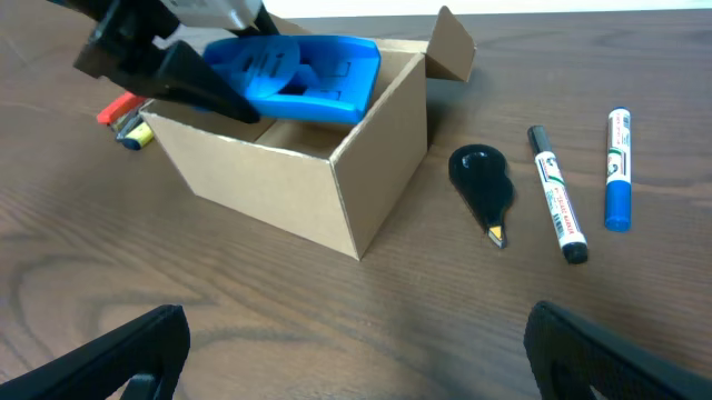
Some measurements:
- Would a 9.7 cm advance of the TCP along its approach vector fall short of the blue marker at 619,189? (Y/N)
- Y
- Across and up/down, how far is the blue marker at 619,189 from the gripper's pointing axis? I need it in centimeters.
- The gripper should go 19.2 cm to the right and 3.0 cm down.
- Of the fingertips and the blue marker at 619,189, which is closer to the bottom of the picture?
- The fingertips are nearer the bottom of the picture than the blue marker at 619,189.
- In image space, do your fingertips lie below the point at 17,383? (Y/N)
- N.
